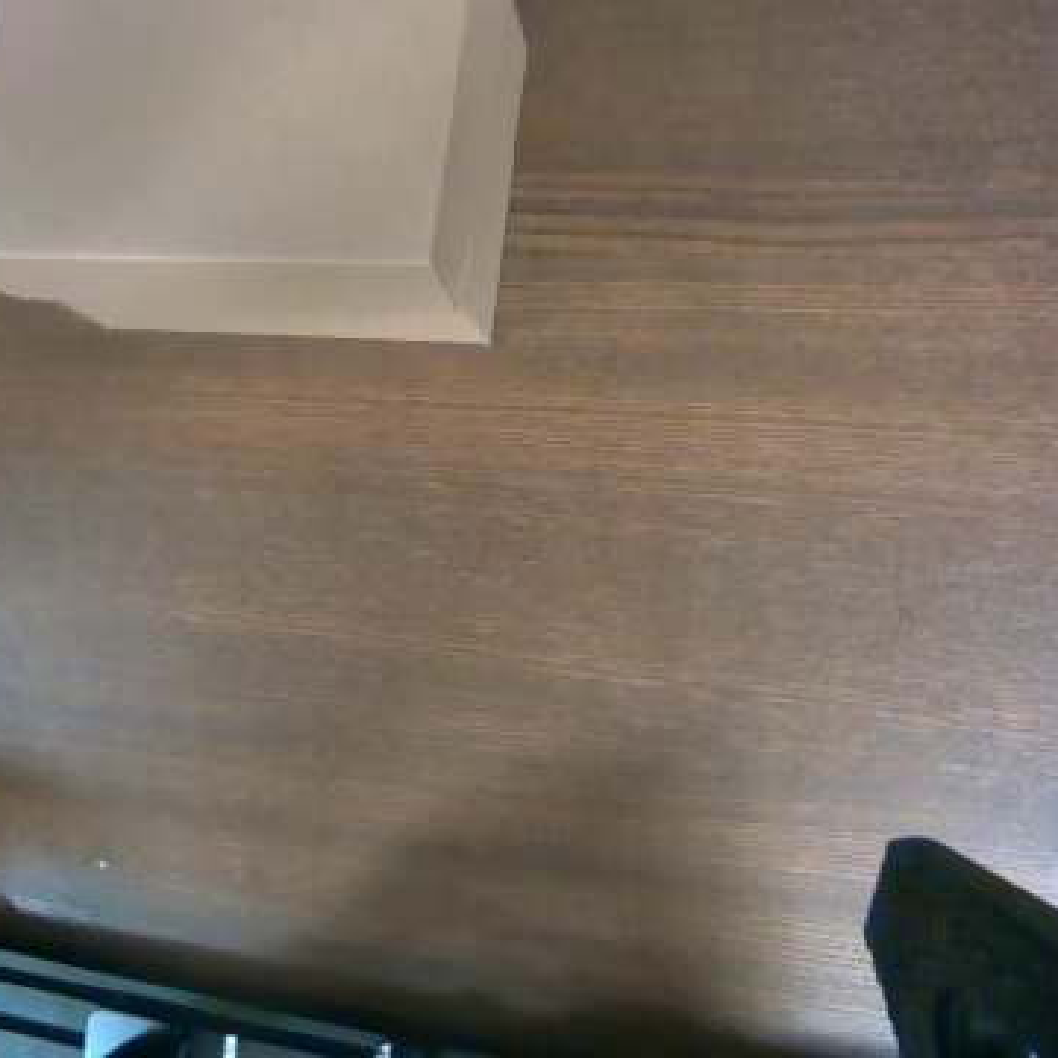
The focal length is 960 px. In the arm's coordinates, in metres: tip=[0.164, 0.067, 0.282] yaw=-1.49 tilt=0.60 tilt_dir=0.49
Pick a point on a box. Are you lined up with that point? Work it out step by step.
Box: at (236, 177)
Where the gripper would land, going straight down: (620, 702)
Gap right in the image: about -0.121 m
Gap up in the image: about 0.182 m
Image right, in the arm's axes = (cos(yaw), sin(yaw)) = (cos(-1.49), sin(-1.49)) = (0.081, -0.997)
Image up, in the arm's axes = (-sin(yaw), cos(yaw)) = (0.997, 0.081)
Move = gap right * image right + gap up * image up = -0.121 * (0.081, -0.997) + 0.182 * (0.997, 0.081) = (0.172, 0.135) m
Target = tip + move = (0.164, 0.067) + (0.172, 0.135) = (0.336, 0.202) m
Length of the move = sqrt(0.172^2 + 0.135^2) = 0.219 m
Lined up (within 0.02 m)? 0.219 >= 0.02, so no
